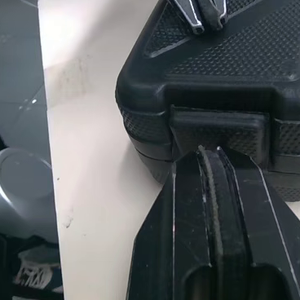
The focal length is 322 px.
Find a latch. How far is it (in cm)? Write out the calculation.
Pixel: (218, 122)
Edges: (172, 132), (268, 140)
Apparent size = sqrt((268 - 172)^2 + (140 - 132)^2) = 96 px
Physical size: about 3.0 cm
Distance = focal length * physical size / apparent size = 322 * 3.0 / 96 = 10.1 cm
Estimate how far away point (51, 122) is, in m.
0.195
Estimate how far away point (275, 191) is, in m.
0.071
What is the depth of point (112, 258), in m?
0.133
